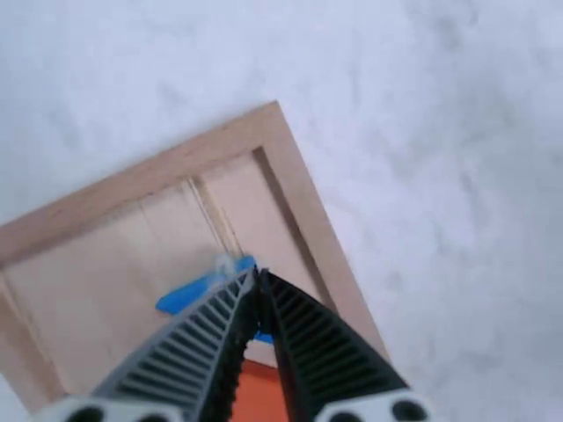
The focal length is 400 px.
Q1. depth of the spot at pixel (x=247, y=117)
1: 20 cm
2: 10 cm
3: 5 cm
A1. 2

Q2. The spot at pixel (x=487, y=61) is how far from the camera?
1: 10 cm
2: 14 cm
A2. 1

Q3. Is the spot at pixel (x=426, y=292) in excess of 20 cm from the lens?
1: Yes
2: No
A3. 2

